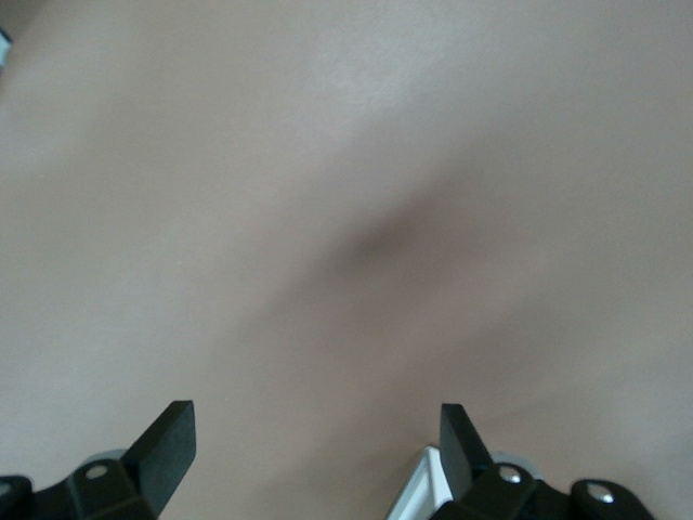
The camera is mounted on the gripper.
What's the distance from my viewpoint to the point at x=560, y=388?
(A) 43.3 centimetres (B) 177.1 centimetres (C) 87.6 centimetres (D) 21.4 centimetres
(A) 43.3 centimetres
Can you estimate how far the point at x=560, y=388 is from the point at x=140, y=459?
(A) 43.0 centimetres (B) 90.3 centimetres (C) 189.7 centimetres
(A) 43.0 centimetres
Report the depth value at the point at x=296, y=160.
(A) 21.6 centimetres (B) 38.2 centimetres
(B) 38.2 centimetres
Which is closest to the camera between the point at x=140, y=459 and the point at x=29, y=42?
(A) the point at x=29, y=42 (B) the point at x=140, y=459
(B) the point at x=140, y=459
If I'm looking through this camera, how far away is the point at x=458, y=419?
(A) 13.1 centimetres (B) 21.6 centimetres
(A) 13.1 centimetres
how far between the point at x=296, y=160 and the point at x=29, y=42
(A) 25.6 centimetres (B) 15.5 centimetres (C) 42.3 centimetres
(A) 25.6 centimetres
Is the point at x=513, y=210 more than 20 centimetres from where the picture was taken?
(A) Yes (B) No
(A) Yes
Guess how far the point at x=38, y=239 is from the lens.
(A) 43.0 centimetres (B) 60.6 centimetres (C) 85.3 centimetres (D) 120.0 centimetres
(A) 43.0 centimetres
